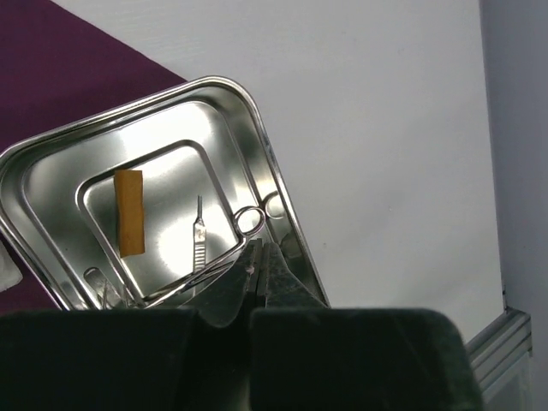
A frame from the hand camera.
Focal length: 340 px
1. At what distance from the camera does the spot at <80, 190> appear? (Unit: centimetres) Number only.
21.5
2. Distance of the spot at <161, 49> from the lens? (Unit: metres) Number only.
0.232
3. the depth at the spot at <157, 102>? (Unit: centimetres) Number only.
21.2
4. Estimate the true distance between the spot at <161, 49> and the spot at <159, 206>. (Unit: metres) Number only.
0.110
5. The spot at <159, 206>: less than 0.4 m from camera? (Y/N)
Y
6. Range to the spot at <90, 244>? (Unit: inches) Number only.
8.7
